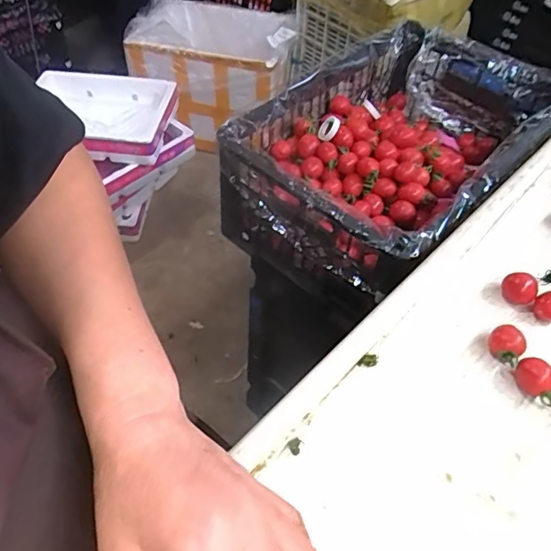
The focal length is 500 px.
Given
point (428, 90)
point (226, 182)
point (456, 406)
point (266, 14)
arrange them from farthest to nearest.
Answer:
point (266, 14), point (428, 90), point (226, 182), point (456, 406)

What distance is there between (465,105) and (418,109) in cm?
7.7

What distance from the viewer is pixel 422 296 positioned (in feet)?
1.53

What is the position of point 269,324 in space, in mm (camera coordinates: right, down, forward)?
(-11, 81, 857)

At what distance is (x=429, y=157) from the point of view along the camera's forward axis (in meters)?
0.69

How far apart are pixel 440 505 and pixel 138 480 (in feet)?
0.74

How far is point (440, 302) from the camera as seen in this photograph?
46.5 cm

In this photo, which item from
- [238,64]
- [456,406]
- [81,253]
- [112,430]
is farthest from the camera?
[238,64]

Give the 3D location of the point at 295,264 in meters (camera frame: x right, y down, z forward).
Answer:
(0.026, -0.015, 0.689)

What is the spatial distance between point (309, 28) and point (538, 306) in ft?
4.46

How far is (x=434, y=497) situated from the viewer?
36.9 cm

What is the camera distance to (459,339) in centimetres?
44.9

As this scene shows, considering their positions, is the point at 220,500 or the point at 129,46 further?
the point at 129,46

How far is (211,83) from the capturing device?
1.52 m

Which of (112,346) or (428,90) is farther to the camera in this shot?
(428,90)

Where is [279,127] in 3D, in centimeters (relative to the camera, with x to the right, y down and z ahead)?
(0.5, -20.4, 68.1)

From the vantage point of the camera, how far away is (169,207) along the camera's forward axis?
155.7 cm

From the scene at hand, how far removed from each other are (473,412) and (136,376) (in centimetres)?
26.8

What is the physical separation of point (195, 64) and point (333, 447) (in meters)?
1.39

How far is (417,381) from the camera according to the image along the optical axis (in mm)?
422

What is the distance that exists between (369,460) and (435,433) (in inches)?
2.22

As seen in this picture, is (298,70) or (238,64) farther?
(298,70)

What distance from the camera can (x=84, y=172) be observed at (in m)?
0.35
